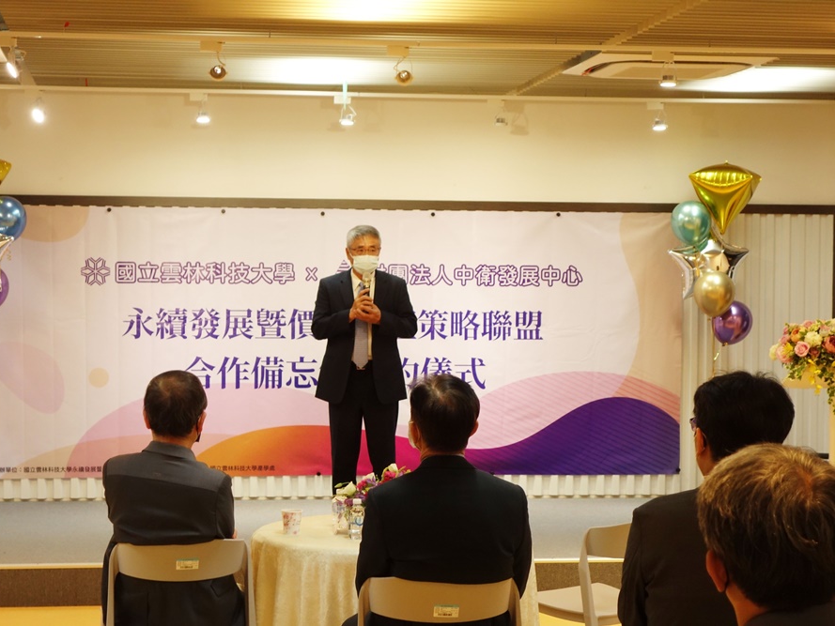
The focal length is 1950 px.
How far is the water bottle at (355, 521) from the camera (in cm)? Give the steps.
Edge pixels: (358, 498), (353, 539)
Actual span ~ 14.3 cm
Span in the image = sqrt((358 - 353)**2 + (539 - 498)**2) = 41 px
Distance from the camera = focal length * actual span / span in the image = 1950 * 14.3 / 41 = 680.1 cm
